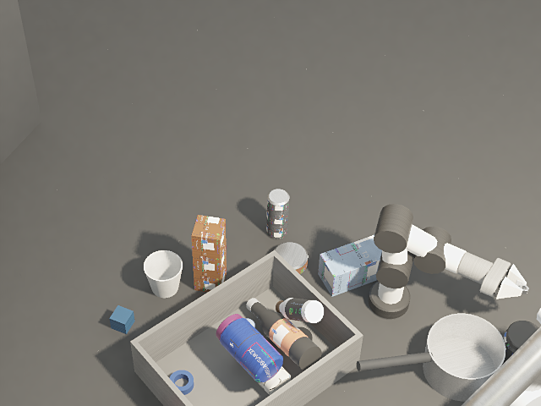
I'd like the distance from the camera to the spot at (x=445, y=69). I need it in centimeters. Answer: 302
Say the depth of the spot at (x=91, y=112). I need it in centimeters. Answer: 287
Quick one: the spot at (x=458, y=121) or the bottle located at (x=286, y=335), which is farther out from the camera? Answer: spot at (x=458, y=121)
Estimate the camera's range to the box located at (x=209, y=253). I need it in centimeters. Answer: 237
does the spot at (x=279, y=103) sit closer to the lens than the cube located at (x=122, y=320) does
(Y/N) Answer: N
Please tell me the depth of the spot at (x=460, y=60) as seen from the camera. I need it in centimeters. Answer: 304
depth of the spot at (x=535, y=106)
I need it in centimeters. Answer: 292
